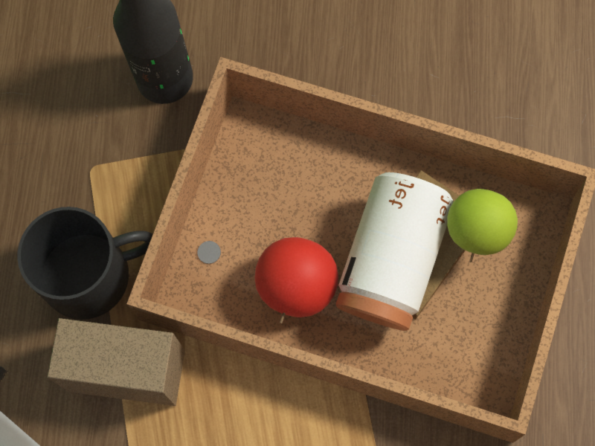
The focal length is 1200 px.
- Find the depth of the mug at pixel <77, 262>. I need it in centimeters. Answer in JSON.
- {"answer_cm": 119.6}
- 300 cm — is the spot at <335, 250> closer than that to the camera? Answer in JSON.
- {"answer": true}
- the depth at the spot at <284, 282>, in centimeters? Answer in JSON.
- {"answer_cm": 110.8}
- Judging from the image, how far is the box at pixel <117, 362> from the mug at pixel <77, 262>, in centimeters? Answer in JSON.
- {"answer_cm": 15.8}
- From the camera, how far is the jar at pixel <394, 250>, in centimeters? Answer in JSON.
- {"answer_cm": 109.6}
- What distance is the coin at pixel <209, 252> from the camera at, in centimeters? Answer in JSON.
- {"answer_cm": 119.4}
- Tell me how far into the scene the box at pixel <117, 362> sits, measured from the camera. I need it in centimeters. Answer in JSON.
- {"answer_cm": 107.7}
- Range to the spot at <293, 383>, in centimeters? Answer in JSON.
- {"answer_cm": 116.1}
